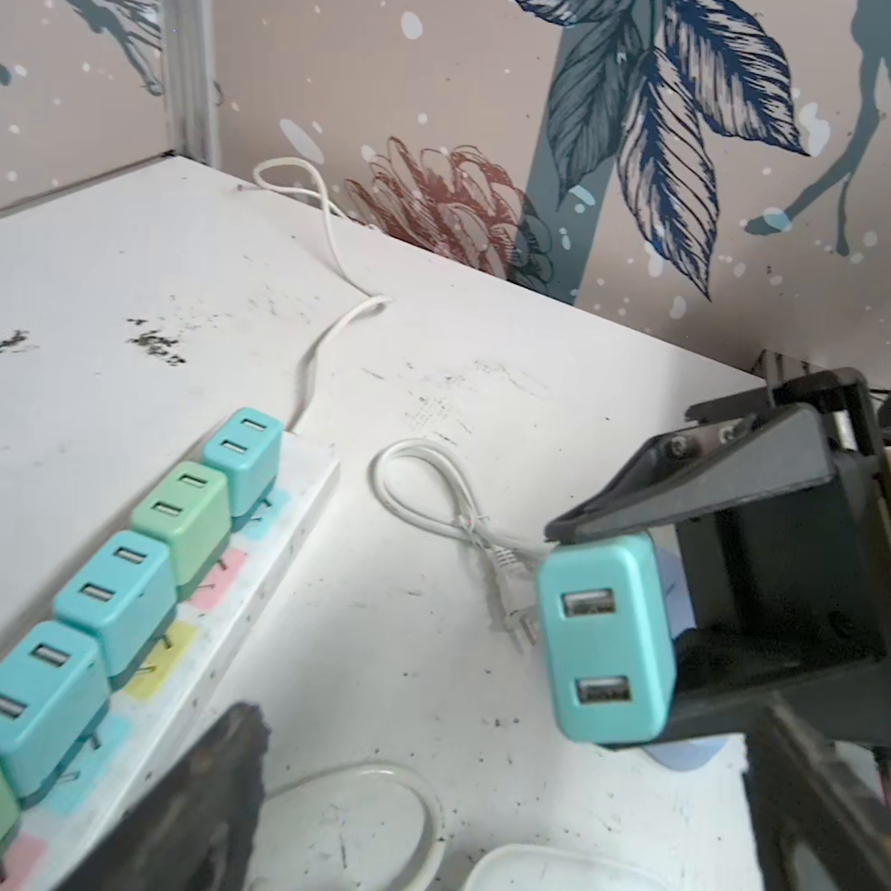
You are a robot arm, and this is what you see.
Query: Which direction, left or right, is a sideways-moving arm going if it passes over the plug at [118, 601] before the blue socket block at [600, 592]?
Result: right
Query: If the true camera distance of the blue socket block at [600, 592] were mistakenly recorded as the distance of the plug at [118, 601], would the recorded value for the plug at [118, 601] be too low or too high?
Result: too low
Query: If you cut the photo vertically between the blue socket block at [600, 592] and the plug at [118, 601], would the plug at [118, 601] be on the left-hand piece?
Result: yes
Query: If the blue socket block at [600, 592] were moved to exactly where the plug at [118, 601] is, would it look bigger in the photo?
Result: no
